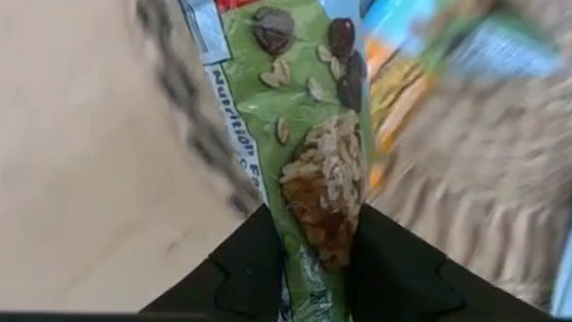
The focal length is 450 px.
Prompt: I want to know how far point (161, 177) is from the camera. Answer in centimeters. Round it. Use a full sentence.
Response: From the viewpoint of this photo, point (161, 177) is 17 cm away.

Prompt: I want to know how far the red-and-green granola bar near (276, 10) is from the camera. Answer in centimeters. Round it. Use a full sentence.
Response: From the viewpoint of this photo, the red-and-green granola bar near (276, 10) is 8 cm away.

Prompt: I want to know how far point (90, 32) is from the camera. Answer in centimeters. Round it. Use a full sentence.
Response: From the viewpoint of this photo, point (90, 32) is 15 cm away.

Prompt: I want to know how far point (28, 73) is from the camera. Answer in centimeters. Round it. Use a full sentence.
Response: From the viewpoint of this photo, point (28, 73) is 15 cm away.

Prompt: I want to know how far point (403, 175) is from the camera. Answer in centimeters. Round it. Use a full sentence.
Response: From the viewpoint of this photo, point (403, 175) is 20 cm away.

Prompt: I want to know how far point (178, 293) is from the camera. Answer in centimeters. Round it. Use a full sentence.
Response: From the viewpoint of this photo, point (178, 293) is 6 cm away.

